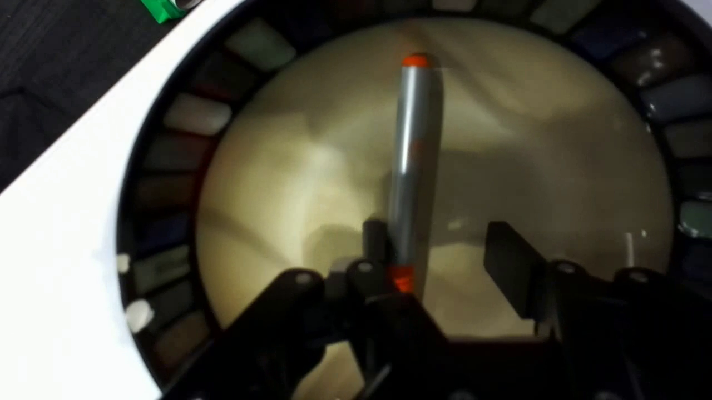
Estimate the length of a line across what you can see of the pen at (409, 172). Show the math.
Real span ≈ 1.2 cm
Opposite edges: (392, 171), (422, 174)
Apparent span = √((422 − 392)² + (174 − 171)²) = 30 px
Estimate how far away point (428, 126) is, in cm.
15.6
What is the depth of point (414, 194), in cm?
15.6
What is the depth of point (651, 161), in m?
0.143
